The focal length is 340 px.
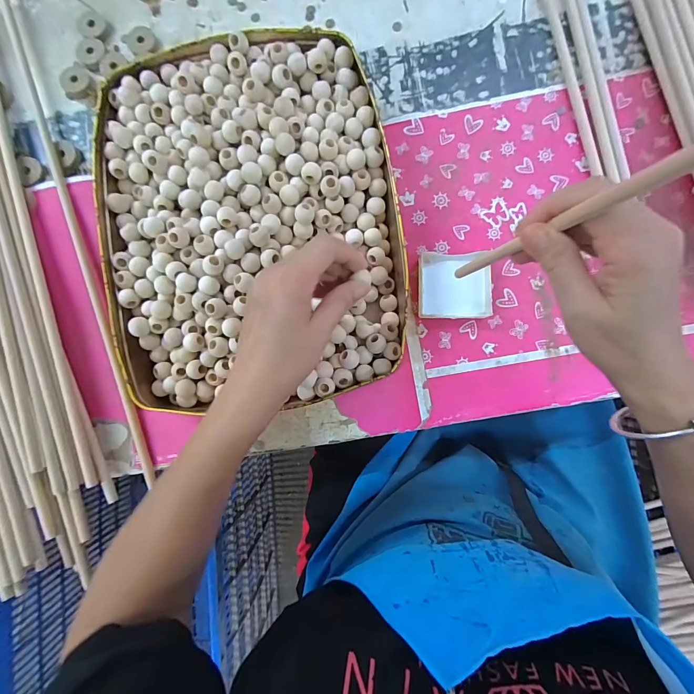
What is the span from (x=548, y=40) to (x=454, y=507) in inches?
20.98

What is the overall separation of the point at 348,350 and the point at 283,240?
0.131 meters

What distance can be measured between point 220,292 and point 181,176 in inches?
5.04

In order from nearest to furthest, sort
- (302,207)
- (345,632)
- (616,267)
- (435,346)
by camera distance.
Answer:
(616,267) → (345,632) → (302,207) → (435,346)

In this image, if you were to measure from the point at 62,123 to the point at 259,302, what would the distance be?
1.355ft

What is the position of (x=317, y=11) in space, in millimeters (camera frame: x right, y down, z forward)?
(-35, -399, 403)

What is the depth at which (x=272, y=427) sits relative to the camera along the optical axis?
0.382m

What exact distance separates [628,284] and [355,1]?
0.454 meters

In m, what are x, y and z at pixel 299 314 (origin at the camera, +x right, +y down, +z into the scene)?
(-0.034, -0.023, 0.244)

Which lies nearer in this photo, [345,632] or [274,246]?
[345,632]

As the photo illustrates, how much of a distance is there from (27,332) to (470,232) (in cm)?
49.7

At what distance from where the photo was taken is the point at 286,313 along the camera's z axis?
0.239 metres

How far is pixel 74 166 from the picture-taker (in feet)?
1.313

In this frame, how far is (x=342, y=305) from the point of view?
26.7 cm

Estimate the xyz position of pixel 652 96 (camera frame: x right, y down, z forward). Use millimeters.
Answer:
(337, -276, 374)

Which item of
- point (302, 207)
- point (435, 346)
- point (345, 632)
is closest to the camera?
point (345, 632)

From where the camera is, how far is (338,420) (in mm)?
380

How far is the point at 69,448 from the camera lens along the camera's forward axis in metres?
0.360

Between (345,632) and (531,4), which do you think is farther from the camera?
(531,4)

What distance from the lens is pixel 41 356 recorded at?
0.365 meters

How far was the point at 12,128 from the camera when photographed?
40.2 centimetres

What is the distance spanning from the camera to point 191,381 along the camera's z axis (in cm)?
34.6

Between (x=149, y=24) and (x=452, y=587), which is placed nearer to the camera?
(x=452, y=587)
